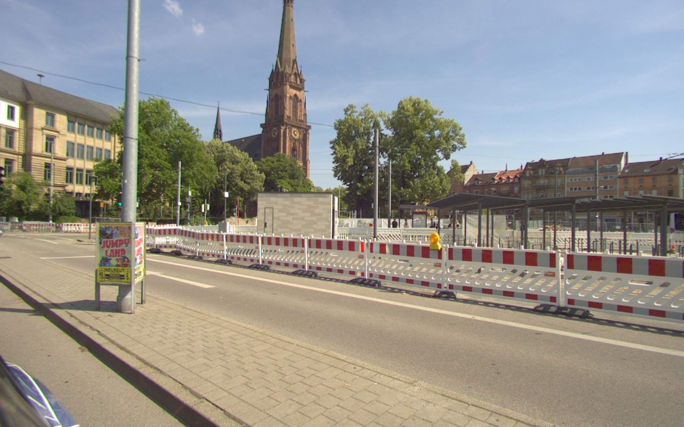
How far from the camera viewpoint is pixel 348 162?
5496 centimetres

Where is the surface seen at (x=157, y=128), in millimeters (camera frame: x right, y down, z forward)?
(-30333, -13615, 60779)

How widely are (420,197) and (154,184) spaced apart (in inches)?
1570

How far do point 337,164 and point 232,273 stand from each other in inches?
2001

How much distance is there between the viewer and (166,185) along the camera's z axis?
2267 inches

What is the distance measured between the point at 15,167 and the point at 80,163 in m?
10.0

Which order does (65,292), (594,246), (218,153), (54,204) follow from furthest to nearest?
(218,153)
(54,204)
(594,246)
(65,292)

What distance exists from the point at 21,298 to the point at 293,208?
39.4 feet

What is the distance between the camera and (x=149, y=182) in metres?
54.1

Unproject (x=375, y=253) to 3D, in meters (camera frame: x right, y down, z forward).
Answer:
(0.84, 0.96, 9.21)

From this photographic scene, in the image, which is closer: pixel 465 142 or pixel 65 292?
pixel 65 292

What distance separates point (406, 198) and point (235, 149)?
34.6m

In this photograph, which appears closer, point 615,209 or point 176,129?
point 615,209

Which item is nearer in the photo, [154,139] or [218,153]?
[154,139]

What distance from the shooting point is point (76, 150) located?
65239 millimetres

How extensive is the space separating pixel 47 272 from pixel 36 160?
64863 mm

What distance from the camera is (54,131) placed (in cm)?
6117

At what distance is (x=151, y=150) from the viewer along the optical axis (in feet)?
183

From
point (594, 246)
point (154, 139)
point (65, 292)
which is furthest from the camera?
point (154, 139)

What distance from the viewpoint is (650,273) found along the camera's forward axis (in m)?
5.78

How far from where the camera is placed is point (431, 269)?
13868mm

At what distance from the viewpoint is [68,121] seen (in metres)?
64.1

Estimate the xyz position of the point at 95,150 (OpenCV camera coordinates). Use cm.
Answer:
(-4591, -1148, 6871)
